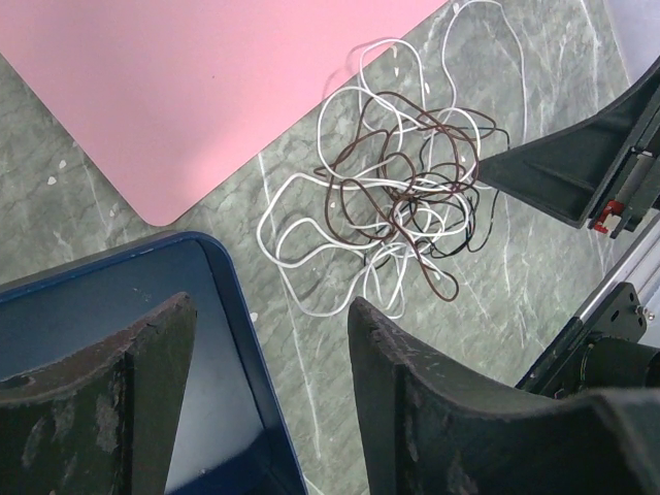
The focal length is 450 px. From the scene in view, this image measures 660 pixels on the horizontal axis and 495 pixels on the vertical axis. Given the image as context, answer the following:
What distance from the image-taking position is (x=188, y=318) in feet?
0.43

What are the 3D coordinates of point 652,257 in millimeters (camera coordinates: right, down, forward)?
(371, 12, 546)

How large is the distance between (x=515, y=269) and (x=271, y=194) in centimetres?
25.2

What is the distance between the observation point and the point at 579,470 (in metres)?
0.04

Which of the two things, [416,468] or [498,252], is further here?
[498,252]

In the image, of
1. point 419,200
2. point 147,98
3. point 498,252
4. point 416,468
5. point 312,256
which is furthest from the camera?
point 498,252

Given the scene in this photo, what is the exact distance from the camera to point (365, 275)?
0.34 m

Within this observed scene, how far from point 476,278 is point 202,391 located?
252mm

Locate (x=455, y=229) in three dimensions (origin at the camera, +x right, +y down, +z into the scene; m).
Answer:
(0.105, -0.015, 0.386)

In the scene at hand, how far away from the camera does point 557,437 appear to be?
0.04 meters

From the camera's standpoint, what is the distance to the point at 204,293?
27.5cm

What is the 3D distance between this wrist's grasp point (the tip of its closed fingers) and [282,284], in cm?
15.7

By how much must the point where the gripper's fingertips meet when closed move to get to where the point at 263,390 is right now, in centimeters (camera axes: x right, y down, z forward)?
(-2.0, 6.6, 11.3)

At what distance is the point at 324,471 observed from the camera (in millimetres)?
329

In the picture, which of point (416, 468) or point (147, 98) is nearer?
point (416, 468)

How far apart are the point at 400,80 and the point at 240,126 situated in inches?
5.48

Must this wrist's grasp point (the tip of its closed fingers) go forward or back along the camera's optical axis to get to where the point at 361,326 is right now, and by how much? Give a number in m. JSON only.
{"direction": "back", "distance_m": 0.025}

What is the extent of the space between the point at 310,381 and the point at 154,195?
16.9 cm

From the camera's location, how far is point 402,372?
0.277ft

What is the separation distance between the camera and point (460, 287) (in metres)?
0.39

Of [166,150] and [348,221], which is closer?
[166,150]

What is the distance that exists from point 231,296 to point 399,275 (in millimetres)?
153

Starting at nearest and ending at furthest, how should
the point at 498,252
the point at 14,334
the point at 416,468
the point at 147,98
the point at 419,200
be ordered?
1. the point at 416,468
2. the point at 14,334
3. the point at 147,98
4. the point at 419,200
5. the point at 498,252

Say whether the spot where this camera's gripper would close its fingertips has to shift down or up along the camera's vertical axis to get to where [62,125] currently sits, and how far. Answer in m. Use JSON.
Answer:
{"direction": "up", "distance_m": 0.086}

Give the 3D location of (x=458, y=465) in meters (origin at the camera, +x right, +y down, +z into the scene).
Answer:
(0.016, 0.027, 0.057)

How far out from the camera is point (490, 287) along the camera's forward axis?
411 millimetres

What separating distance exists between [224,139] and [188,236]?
86 mm
